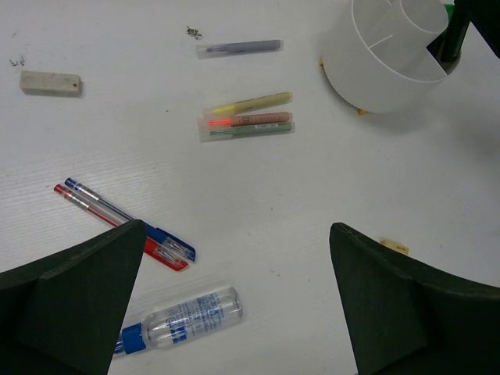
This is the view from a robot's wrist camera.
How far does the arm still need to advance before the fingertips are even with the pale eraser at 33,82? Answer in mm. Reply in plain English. The forward offset of the pale eraser at 33,82 from the gripper's fingertips along the approach axis is 201 mm.
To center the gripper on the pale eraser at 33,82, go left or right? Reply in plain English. To bring the tool in line with the pale eraser at 33,82, nudge it left.
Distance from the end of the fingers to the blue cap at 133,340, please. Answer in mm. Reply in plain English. Measured from the fingertips, the blue cap at 133,340 is 181 mm away.
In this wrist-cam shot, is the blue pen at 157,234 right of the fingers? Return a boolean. false
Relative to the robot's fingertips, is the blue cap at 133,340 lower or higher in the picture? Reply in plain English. In the picture, the blue cap at 133,340 appears lower than the robot's fingertips.
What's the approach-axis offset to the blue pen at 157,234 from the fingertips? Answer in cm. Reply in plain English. Only counting the approach direction, the blue pen at 157,234 is forward of the fingertip plane by 7.7 cm.
